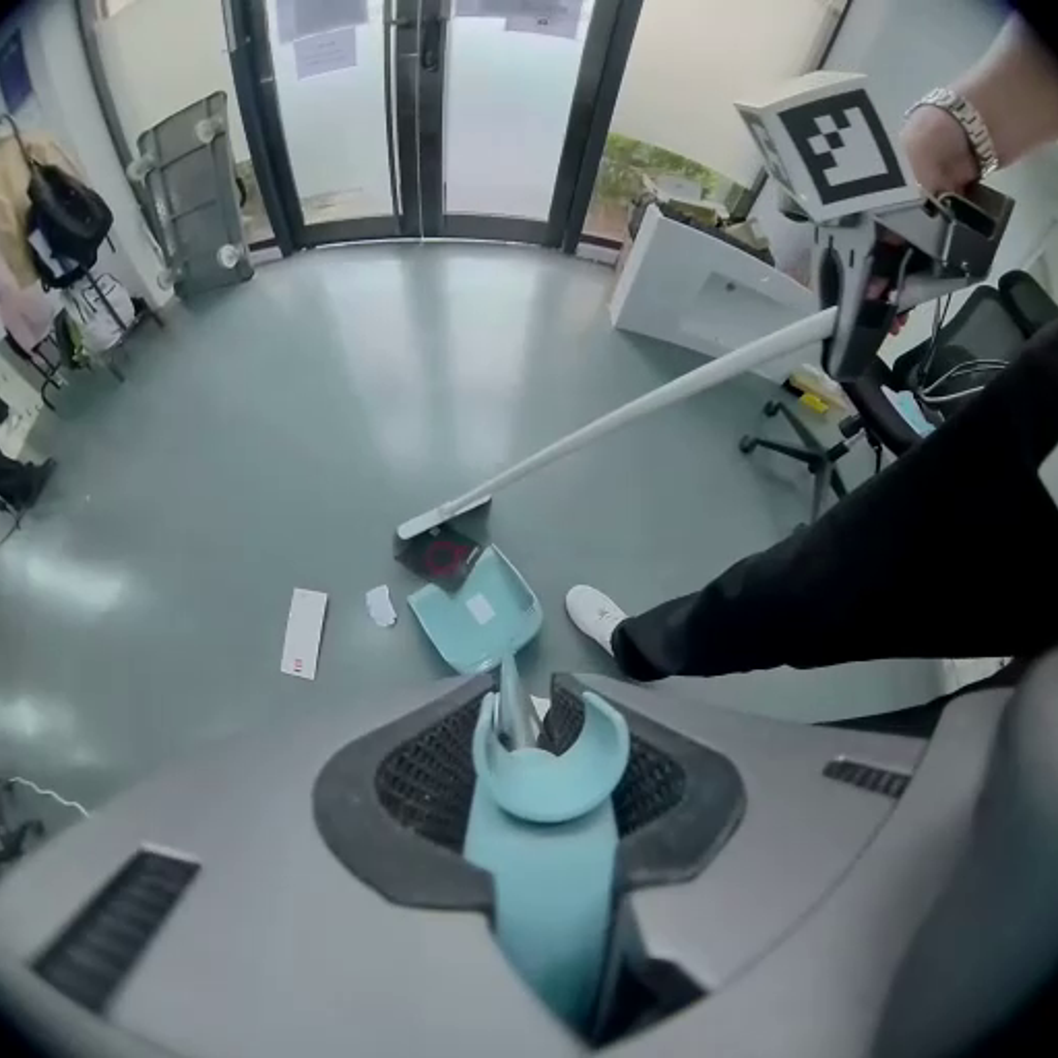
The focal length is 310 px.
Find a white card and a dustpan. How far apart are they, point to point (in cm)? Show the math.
White card: pixel (306, 604), depth ≈ 65.6 cm
Dustpan: pixel (480, 623), depth ≈ 71.0 cm
Gap across the image ≈ 42.7 cm
Depth gap = 71.0 − 65.6 = 5.4 cm
Distance = √(gap across the image² + depth gap²) = √(42.7² + 5.4²) = 43.0 cm
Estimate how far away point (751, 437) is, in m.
1.030
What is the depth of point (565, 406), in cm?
100.2
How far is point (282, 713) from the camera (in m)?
0.555
